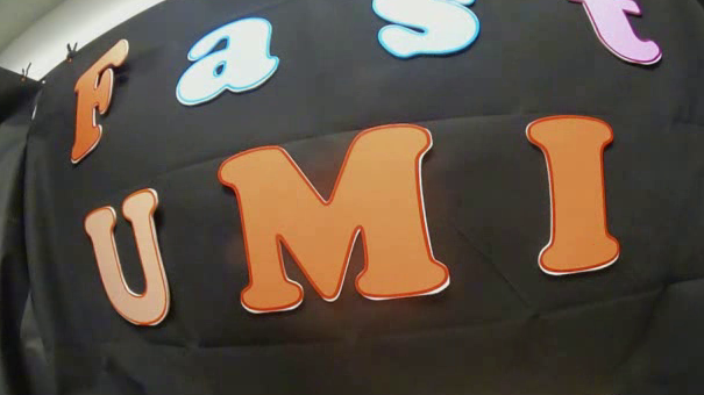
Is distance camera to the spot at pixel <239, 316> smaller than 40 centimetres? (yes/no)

No

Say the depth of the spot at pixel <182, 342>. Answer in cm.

That's 65.2 centimetres.

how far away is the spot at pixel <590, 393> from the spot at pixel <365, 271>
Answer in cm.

That's roughly 56.1 centimetres.

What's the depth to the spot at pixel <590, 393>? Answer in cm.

It's roughly 55.5 centimetres from the lens.

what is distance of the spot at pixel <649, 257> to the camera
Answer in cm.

Estimated at 54.2 centimetres.

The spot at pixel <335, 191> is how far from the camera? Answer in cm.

The camera is 60.8 centimetres from the spot at pixel <335, 191>.

